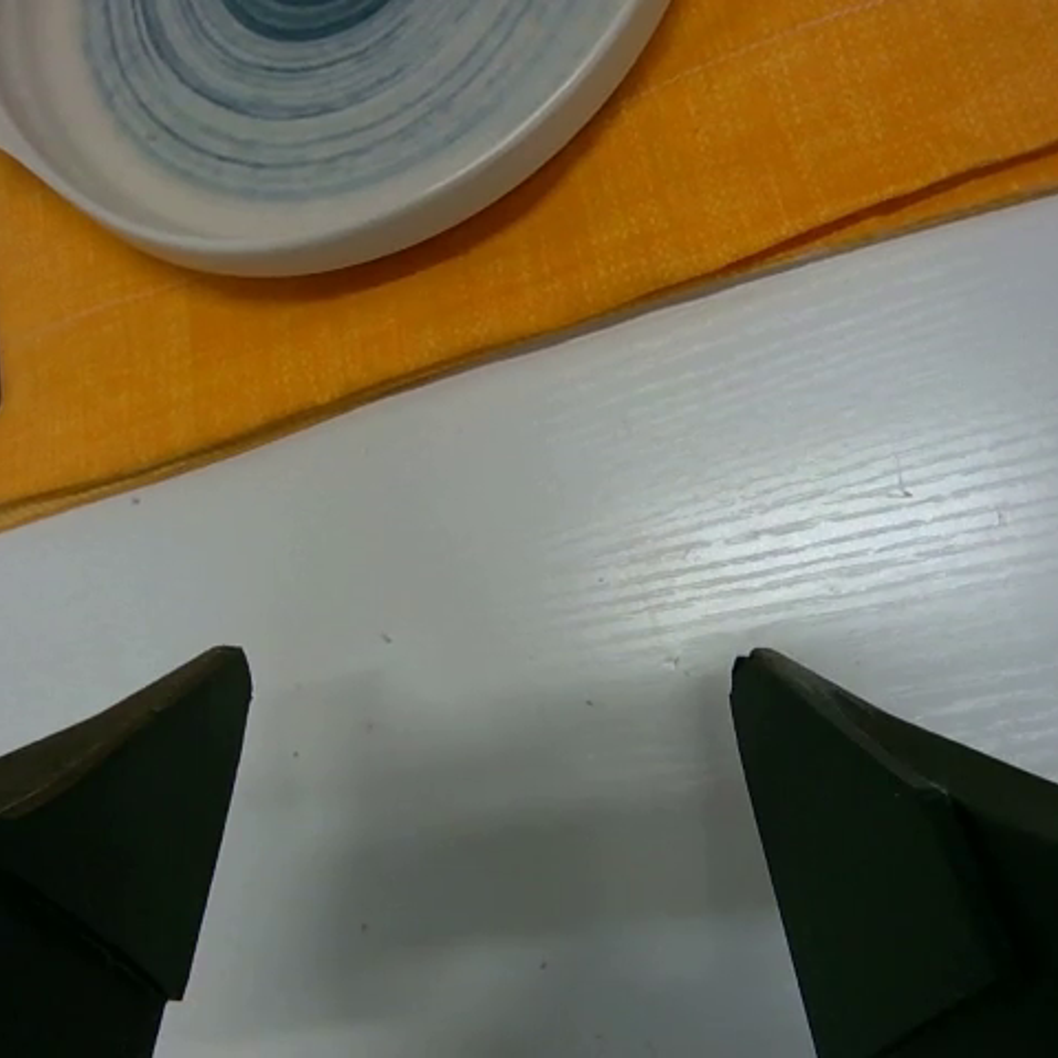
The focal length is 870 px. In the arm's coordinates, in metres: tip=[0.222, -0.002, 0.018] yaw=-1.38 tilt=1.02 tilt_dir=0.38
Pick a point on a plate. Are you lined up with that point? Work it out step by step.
Plate: at (247, 137)
Going straight down, the gripper lands at: (540, 664)
Error right in the image ≈ -0.068 m
Error up in the image ≈ 0.125 m
Image right, in the arm's axes = (cos(yaw), sin(yaw)) = (cos(-1.38), sin(-1.38)) = (0.190, -0.982)
Image up, in the arm's axes = (-sin(yaw), cos(yaw)) = (0.982, 0.190)
Move = error right × image right + error up × image up = -0.068 × (0.190, -0.982) + 0.125 × (0.982, 0.190) = (0.110, 0.091) m
Goal = tip + move = (0.222, -0.002) + (0.110, 0.091) = (0.332, 0.089) m
Length of the move = √(0.110² + 0.091²) = 0.143 m
Lined up (within 0.02 m)? 0.143 ≥ 0.02, so no
